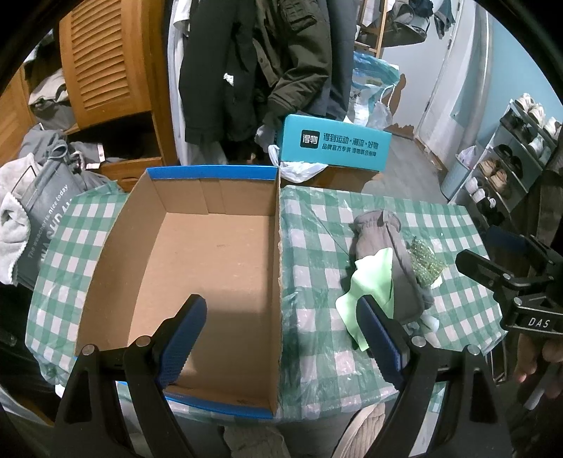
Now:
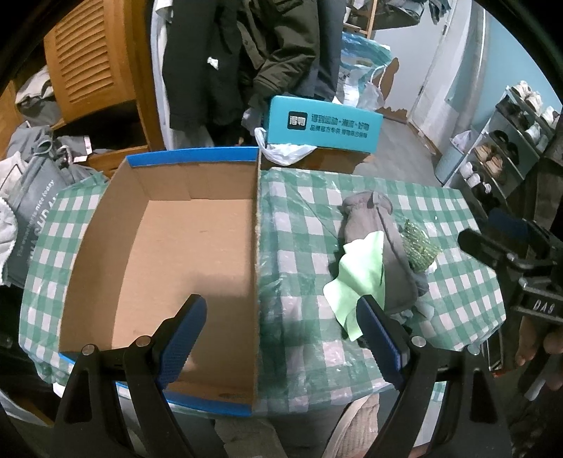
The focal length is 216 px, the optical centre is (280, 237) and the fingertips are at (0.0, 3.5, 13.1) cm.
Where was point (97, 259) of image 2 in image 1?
[115, 267]
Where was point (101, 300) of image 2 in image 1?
[118, 308]
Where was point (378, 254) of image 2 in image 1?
[388, 270]
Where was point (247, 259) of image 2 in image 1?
[264, 274]
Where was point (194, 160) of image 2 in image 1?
[215, 176]
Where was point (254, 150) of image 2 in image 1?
[273, 170]
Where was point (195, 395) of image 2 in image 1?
[216, 400]
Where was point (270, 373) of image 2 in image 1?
[284, 381]
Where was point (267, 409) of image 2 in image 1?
[281, 416]
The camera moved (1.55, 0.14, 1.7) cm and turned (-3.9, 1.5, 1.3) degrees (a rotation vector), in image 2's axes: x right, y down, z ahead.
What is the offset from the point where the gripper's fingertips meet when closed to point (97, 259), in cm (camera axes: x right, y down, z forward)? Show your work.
Match in image 1: (115, 267)
Lens distortion: too large to triangulate
Depth: about 21.2 cm
Right of the camera: about -24.6 cm
Down from the camera: about 2.9 cm
Offset = (right, down, depth) - fingertips = (-24.6, 2.9, 21.2) - (0.0, 3.5, 13.1) = (-24.6, -0.6, 8.1) cm
Would closing now pinch that exact spot? no
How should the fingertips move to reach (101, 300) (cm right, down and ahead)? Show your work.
Match in image 1: (118, 308)
Lens distortion: too large to triangulate
Depth: about 21.2 cm
Right of the camera: about -24.6 cm
Down from the camera: about 8.6 cm
Offset = (right, down, depth) - fingertips = (-24.6, 8.6, 21.2) - (0.0, 3.5, 13.1) = (-24.6, 5.1, 8.1) cm
Would closing now pinch that exact spot? no
